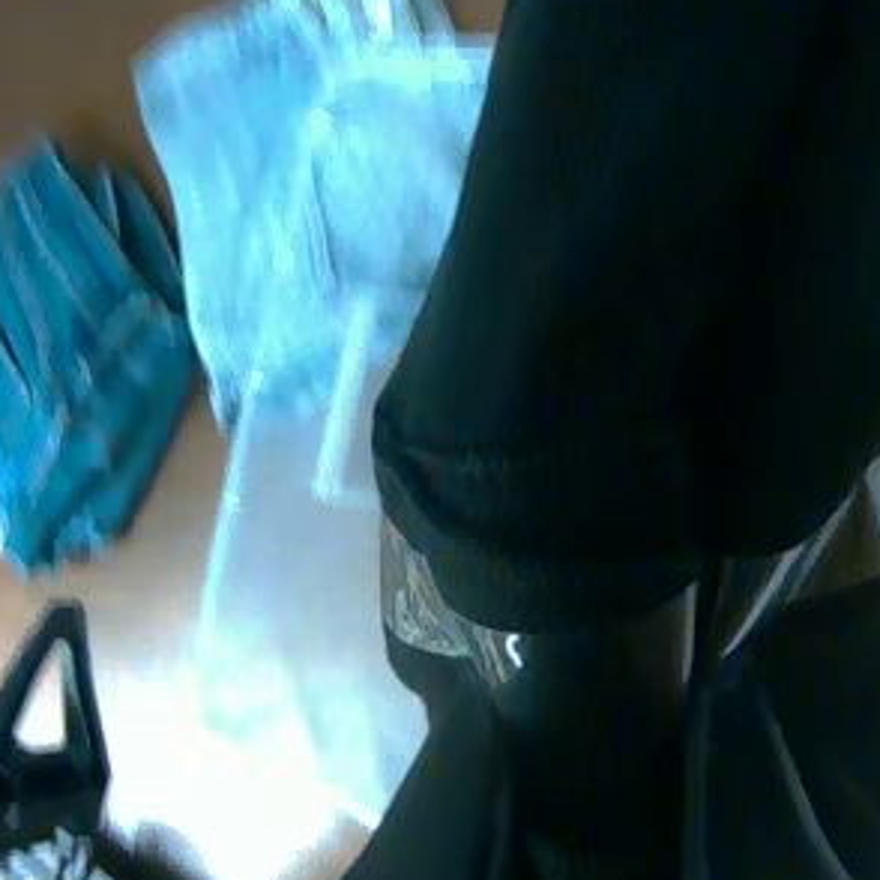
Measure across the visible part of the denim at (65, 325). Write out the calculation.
True size ~ 27.1 cm
Edge pixels: (24, 149), (115, 537)
Size in pixels = sqrt((115 - 24)**2 + (537 - 149)**2) = 399 px
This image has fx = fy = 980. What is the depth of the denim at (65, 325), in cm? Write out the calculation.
Depth = focal length * true size / size in pixels = 980 * 27.1 / 399 = 66.6 cm
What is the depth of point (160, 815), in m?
0.58
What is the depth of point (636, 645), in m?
0.07
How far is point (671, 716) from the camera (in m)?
0.07
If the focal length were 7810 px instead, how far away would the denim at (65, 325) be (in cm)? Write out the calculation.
Depth = focal length * true size / size in pixels = 7810 * 27.1 / 399 = 530.5 cm
